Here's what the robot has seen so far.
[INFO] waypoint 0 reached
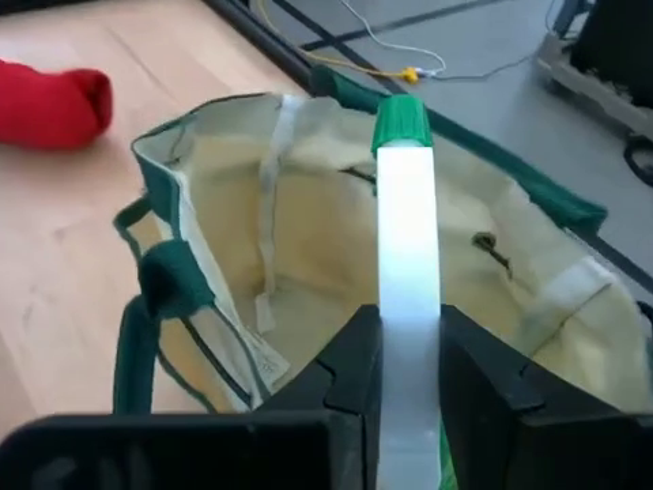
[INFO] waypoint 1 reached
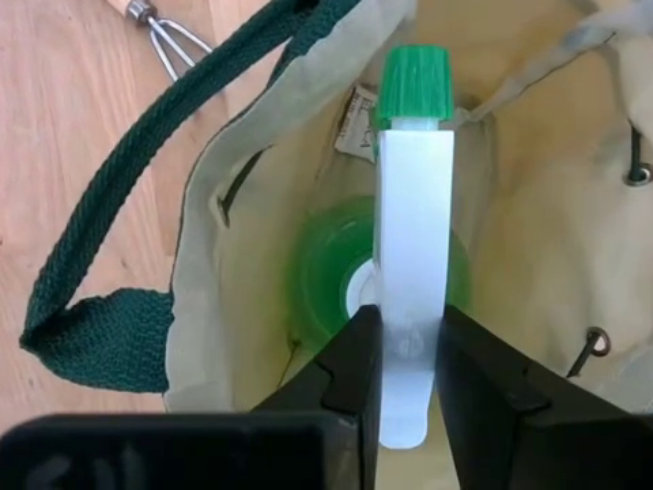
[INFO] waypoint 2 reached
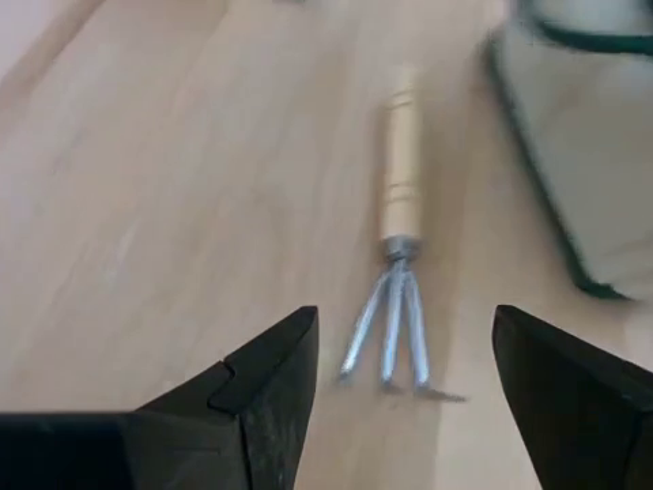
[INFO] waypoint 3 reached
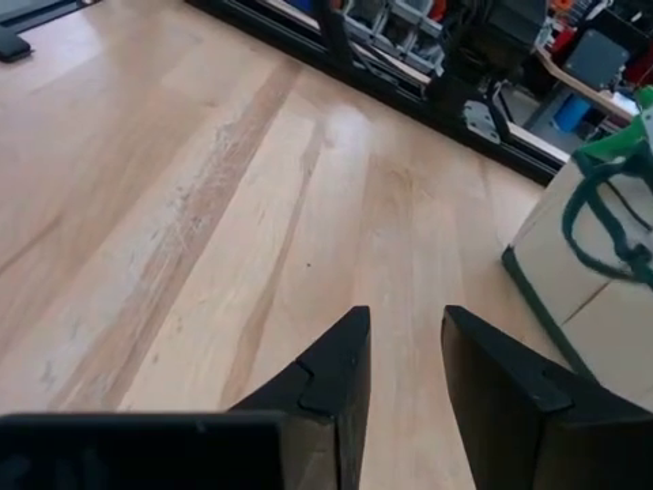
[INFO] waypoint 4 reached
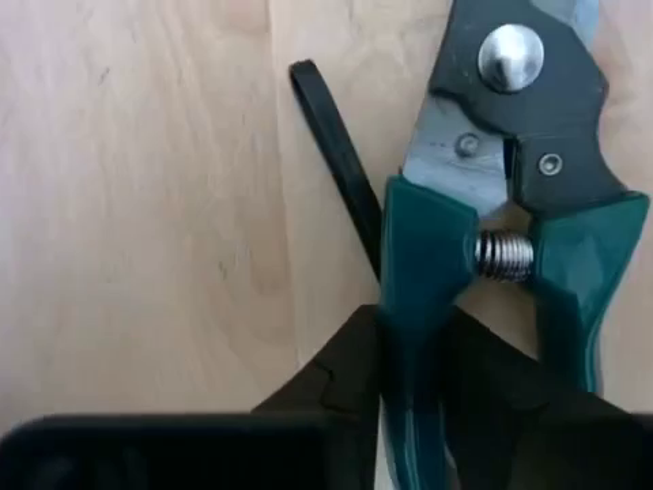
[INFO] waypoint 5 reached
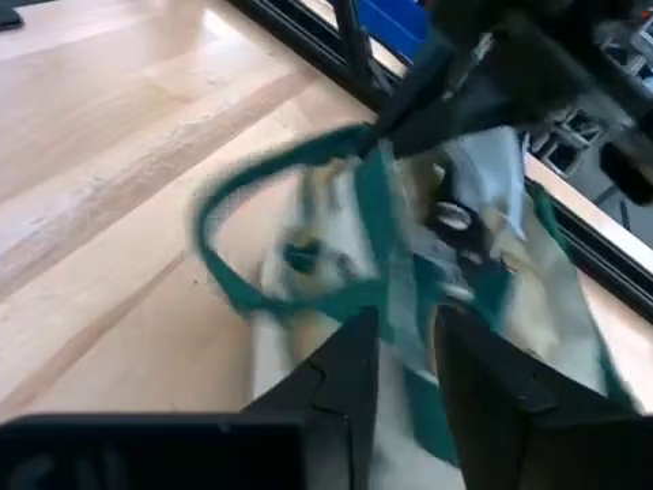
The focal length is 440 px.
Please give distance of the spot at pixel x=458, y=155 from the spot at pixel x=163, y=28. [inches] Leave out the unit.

14

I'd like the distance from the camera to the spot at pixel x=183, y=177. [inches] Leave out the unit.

13

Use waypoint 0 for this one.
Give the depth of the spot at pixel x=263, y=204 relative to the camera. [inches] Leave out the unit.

9

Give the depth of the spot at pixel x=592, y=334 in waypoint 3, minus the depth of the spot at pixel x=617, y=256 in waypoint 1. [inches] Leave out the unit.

6

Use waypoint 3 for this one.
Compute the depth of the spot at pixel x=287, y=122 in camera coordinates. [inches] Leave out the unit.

16

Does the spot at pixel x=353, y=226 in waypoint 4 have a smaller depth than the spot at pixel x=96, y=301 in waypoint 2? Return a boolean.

true

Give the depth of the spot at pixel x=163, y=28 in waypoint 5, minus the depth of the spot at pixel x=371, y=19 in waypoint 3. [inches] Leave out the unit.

-59

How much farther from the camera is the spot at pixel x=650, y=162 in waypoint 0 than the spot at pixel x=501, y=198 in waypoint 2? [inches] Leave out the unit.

62

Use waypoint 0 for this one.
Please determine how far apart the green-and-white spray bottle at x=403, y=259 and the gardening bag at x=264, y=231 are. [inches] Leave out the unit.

6

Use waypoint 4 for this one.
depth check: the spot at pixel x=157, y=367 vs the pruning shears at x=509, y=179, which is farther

spot at pixel x=157, y=367

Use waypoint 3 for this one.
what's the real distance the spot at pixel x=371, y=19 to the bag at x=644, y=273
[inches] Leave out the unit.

76

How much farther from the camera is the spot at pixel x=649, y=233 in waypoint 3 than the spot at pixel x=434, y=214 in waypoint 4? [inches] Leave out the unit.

7

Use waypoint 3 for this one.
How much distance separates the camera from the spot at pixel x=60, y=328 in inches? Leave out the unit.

8

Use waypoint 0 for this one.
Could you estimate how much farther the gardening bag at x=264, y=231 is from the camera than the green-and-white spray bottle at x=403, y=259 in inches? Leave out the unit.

5

